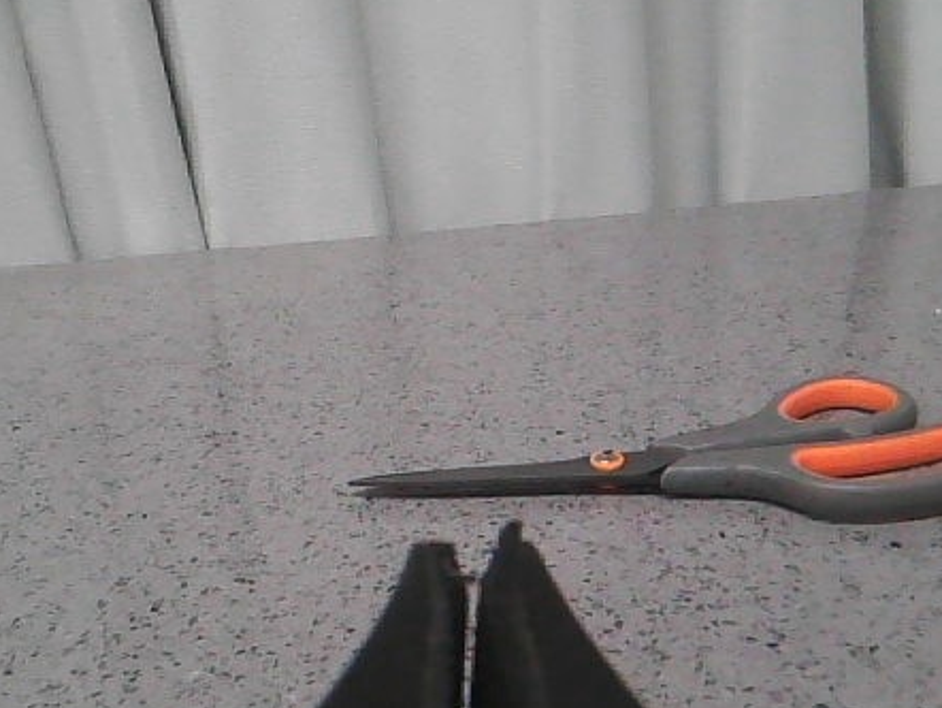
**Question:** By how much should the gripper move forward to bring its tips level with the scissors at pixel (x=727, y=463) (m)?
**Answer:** 0.184

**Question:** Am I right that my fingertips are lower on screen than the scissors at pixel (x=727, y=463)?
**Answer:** yes

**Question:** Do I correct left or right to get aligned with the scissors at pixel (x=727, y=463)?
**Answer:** right

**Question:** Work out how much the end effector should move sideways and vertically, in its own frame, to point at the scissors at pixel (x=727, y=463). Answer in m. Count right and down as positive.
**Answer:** [0.080, 0.081]

